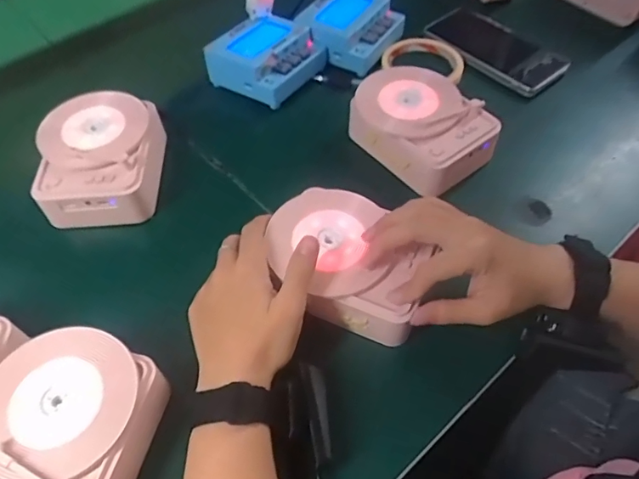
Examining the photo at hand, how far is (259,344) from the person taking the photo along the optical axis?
33.9 centimetres

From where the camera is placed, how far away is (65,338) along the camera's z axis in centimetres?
34.8

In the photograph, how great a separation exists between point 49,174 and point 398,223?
0.313 metres

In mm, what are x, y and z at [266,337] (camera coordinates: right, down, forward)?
(-36, 66, 340)

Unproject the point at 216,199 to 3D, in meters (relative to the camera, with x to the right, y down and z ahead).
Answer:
(-0.101, -0.040, 0.497)

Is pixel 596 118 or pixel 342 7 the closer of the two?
pixel 596 118

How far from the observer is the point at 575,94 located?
1.852 ft

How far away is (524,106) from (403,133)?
179 millimetres

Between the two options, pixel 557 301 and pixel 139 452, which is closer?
pixel 139 452

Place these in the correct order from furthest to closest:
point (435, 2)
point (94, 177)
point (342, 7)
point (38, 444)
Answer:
point (435, 2), point (342, 7), point (94, 177), point (38, 444)

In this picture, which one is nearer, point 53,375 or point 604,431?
point 53,375

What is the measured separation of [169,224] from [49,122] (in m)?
0.146

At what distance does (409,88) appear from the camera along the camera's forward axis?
49.9 centimetres

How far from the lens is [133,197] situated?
448 mm

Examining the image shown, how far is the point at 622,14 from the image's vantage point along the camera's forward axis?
625 mm

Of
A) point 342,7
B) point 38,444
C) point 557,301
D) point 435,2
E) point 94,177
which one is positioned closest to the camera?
point 38,444

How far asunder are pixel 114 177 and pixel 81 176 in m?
0.029

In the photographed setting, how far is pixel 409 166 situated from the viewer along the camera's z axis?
47.8 cm

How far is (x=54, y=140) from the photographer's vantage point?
18.39 inches

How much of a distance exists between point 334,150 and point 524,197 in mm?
207

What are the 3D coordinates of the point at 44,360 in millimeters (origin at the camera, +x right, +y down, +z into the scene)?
(-184, 81, 340)

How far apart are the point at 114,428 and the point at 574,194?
439 millimetres

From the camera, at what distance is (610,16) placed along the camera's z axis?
63.6 centimetres
